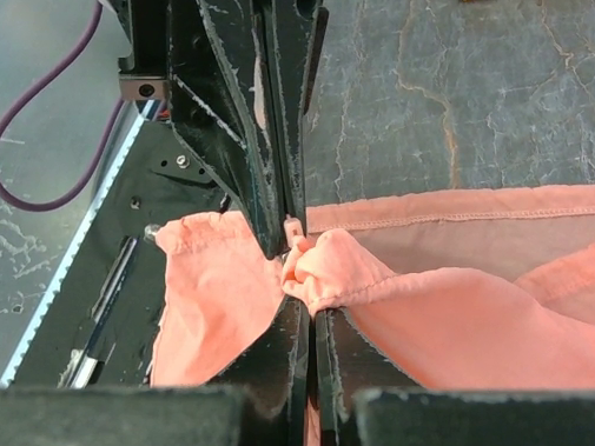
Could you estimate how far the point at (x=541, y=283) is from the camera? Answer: 0.303 m
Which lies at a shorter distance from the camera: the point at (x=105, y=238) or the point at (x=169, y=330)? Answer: the point at (x=169, y=330)
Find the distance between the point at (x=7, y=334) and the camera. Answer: 0.423 m
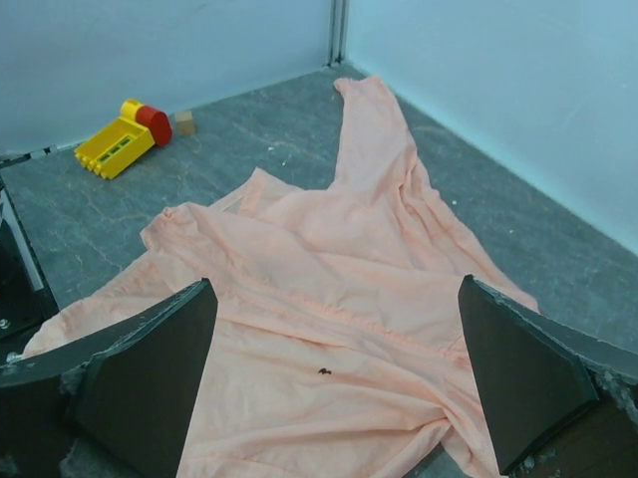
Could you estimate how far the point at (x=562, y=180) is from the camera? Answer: 0.696 m
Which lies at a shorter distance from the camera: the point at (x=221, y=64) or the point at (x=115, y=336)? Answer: the point at (x=115, y=336)
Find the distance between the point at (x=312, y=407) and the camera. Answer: 0.443 m
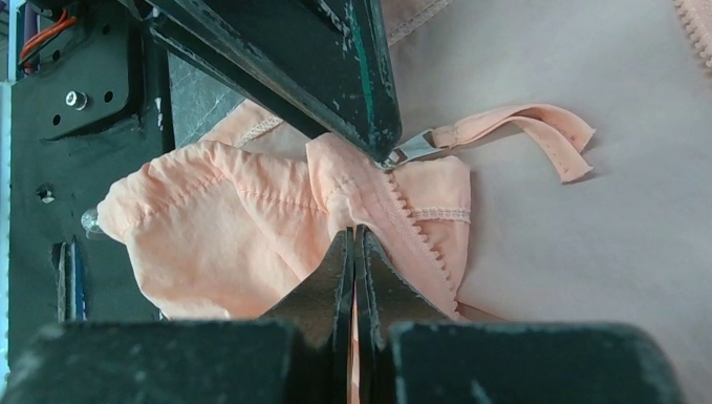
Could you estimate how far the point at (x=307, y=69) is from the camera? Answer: 0.119 m
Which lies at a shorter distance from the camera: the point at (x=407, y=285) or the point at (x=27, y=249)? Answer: the point at (x=407, y=285)
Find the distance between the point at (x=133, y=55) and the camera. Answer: 0.235 m
